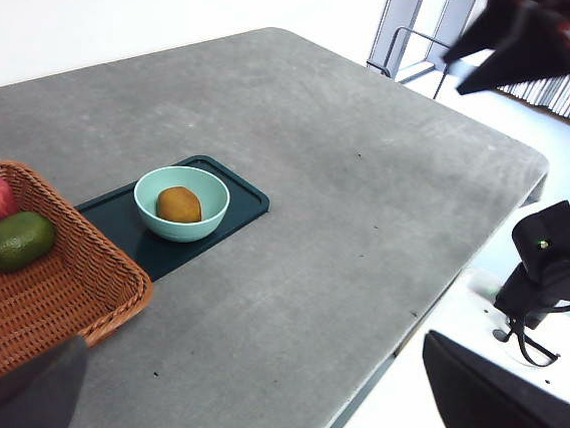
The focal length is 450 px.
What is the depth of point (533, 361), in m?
0.537
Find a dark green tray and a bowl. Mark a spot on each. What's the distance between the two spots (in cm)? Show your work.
Dark green tray: pixel (112, 210), depth ≈ 62.1 cm
Bowl: pixel (212, 192), depth ≈ 61.5 cm
Gap in the image plane ≈ 13.9 cm
Depth gap = 62.1 - 61.5 = 0.6 cm
Total distance = √(gap in the image plane² + depth gap²) = √(13.9² + 0.6²) = 13.9 cm
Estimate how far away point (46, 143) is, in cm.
70.9
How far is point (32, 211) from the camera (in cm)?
51.1
